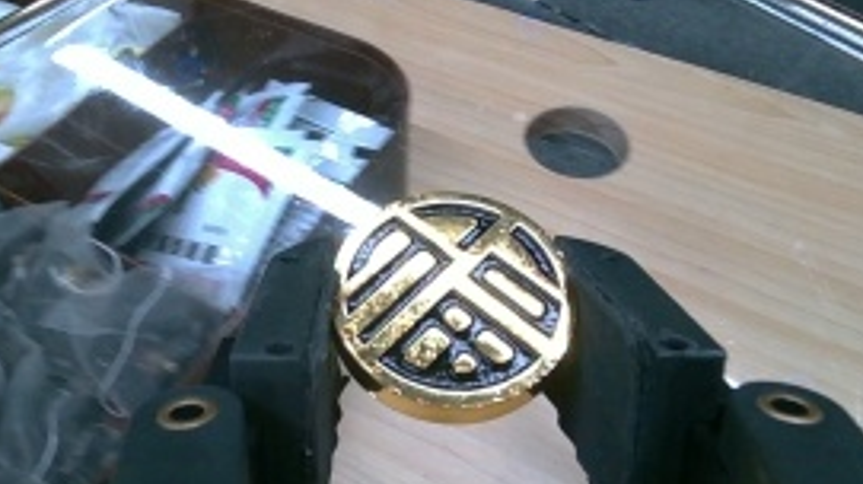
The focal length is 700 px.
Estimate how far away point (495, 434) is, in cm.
24.5
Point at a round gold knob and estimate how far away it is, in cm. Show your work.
Pixel: (453, 313)
Edge pixels: (453, 195), (453, 421)
Size in pixels = 421 - 195 = 226 px
Physical size ~ 3.1 cm
Distance from the camera = focal length * physical size / size in pixels = 700 * 3.1 / 226 = 9.6 cm
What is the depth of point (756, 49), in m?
1.413
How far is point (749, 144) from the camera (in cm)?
33.1
